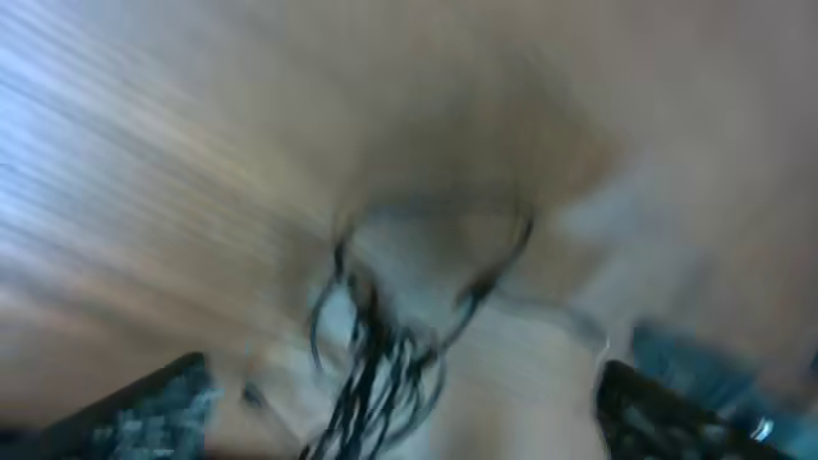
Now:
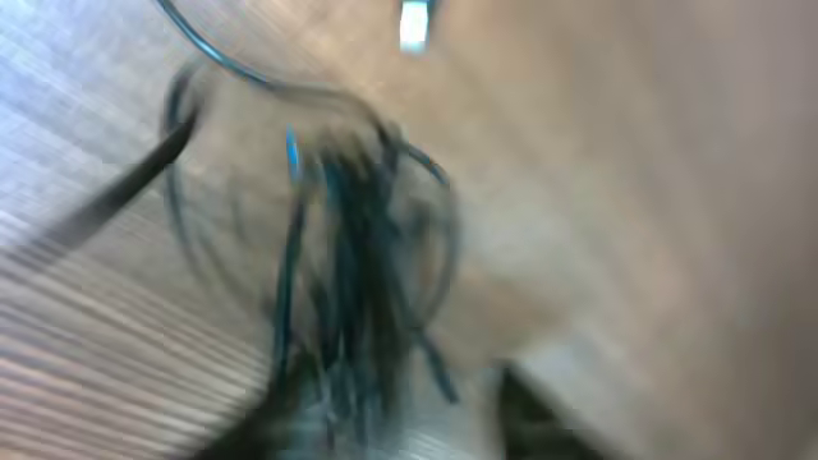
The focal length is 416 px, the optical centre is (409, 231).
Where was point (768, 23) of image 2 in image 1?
out of view
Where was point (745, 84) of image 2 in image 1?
out of view
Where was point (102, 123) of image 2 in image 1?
[290, 39]
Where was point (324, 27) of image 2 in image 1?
out of view
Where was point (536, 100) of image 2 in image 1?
out of view
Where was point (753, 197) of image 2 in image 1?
out of view
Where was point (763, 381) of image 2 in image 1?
out of view
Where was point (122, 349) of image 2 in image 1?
[302, 230]
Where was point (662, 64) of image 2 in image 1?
out of view
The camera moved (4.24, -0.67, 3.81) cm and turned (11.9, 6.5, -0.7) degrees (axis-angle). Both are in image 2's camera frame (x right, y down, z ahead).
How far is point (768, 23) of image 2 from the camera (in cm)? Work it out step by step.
Same point in image 1: out of view, so can't triangulate
Estimated depth ≈ 29.0 cm
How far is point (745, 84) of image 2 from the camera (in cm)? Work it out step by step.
Same point in image 1: out of view, so can't triangulate
Estimated depth ≈ 30.2 cm
